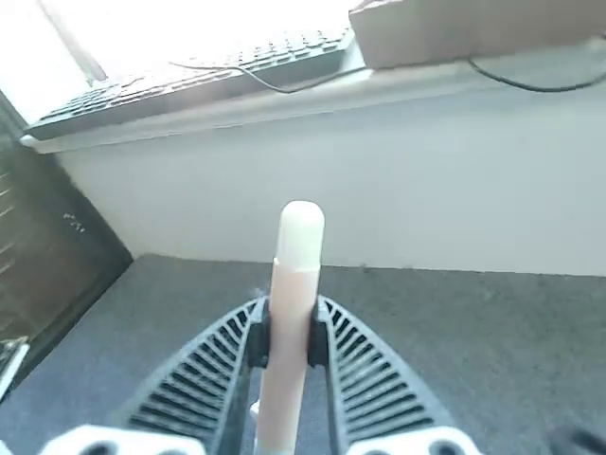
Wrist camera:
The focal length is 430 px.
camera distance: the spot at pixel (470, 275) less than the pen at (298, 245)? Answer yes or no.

No

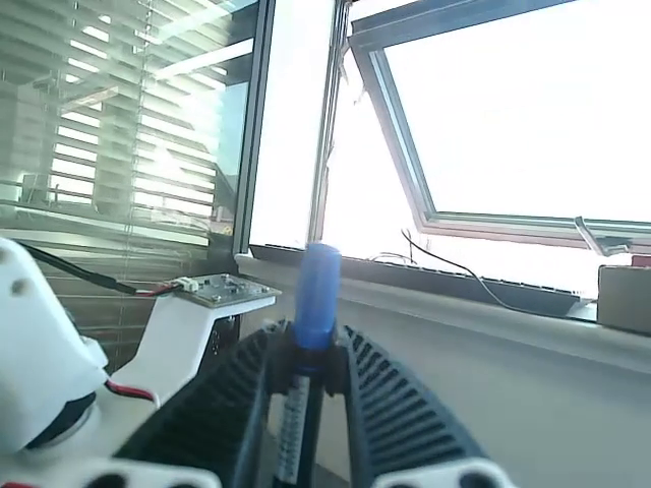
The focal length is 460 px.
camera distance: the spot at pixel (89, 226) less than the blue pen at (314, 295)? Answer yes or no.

No

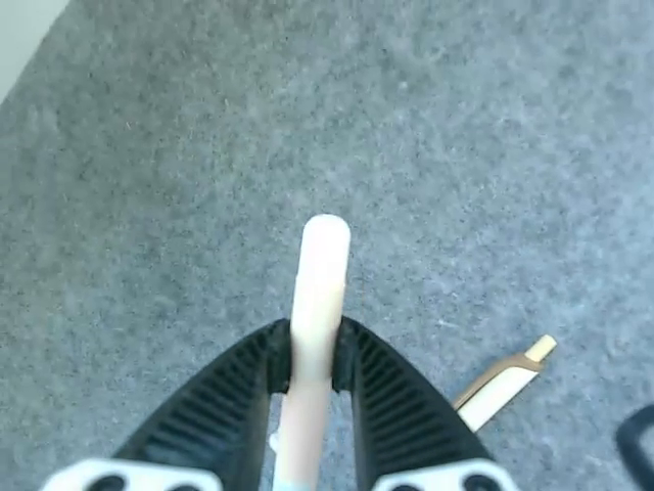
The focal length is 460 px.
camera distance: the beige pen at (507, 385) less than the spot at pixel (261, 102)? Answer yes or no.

Yes

